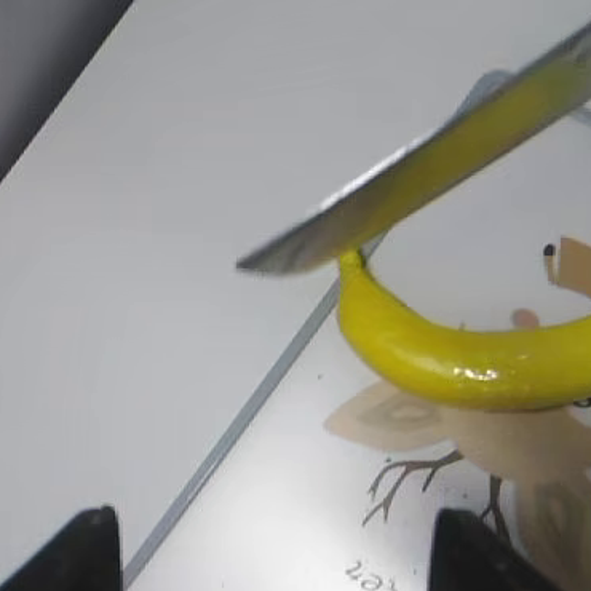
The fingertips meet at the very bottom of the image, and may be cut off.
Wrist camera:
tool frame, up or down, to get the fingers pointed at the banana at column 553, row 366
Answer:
Down.
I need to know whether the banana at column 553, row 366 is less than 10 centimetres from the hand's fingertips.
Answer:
No.
